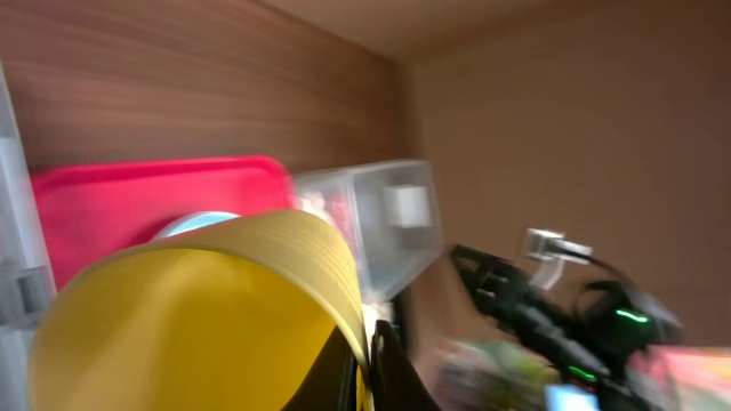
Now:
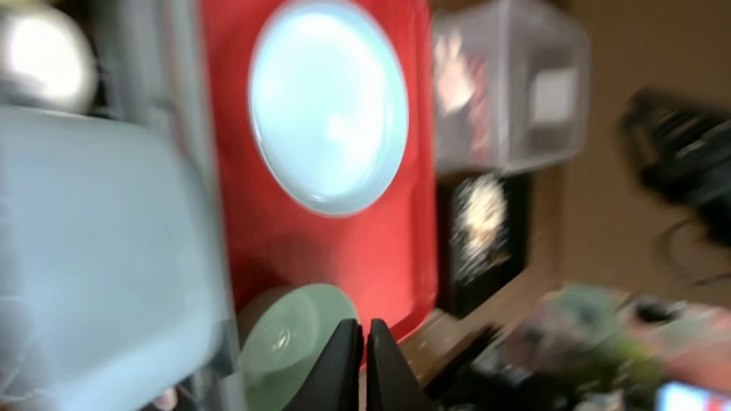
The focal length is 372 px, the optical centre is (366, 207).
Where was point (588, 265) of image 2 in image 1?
[474, 324]
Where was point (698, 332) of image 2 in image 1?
hidden
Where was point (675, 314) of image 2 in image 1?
hidden
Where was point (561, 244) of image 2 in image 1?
[449, 310]
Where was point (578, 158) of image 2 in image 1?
[445, 235]
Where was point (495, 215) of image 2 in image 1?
[382, 318]
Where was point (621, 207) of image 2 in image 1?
hidden
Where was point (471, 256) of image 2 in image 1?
hidden
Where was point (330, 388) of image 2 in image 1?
on the gripper
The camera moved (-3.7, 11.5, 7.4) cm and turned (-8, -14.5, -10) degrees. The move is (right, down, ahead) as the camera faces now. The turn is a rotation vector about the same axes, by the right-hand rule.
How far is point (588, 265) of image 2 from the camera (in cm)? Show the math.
Match in image 1: (474, 324)
Lens distortion: small
Without the rotation = (474, 324) rotated by (8, 14.5, 10) degrees = (559, 305)
Shift in y = 305 - 265 = 40 px
Pixels from centre = 305 - 207 = 98 px
Depth = (focal length · move down - pixels from centre · move ahead) / shift = (372 · 11.5 - 98 · 7.4) / 40 = (4278 - 725.2) / 40 = 3552.8 / 40 = 88.8 cm
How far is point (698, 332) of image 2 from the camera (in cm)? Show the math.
Match in image 1: hidden, so can't triangulate
Depth ≈ 181.0 cm
